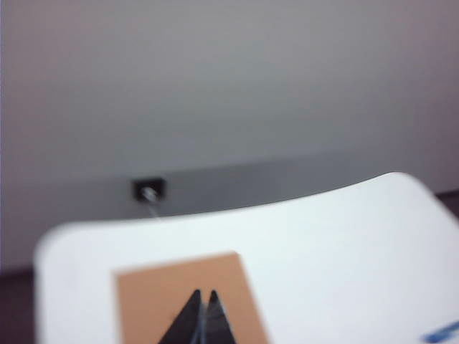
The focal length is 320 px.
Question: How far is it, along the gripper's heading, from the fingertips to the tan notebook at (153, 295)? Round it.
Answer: 23cm

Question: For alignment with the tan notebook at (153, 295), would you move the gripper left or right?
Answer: Left

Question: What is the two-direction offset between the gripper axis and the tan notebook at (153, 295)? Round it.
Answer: 10cm to the left, then 27cm down

